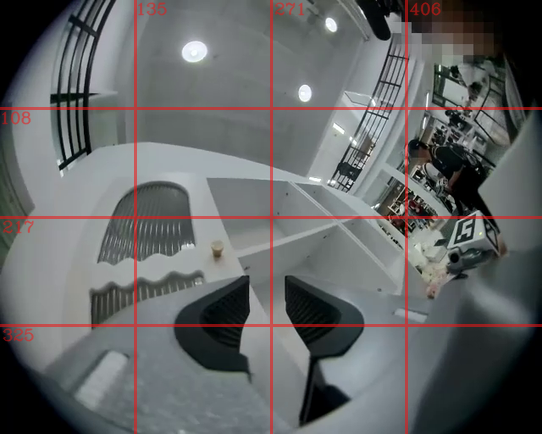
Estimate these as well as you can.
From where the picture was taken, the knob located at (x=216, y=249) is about 0.6 feet away.
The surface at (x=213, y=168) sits 3.6 feet from the camera.
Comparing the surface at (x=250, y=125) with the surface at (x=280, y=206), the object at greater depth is the surface at (x=250, y=125).
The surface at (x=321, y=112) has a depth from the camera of 13.5 feet.
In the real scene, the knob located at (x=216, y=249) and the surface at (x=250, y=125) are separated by 16.8 feet, point to point.
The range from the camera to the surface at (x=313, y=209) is 1.7 feet.
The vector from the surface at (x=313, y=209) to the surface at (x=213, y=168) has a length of 3.3 feet.
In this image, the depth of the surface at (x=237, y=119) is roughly 12.4 feet.
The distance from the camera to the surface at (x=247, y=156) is 15.8 feet.
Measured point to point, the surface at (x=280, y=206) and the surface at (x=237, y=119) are 15.1 feet apart.
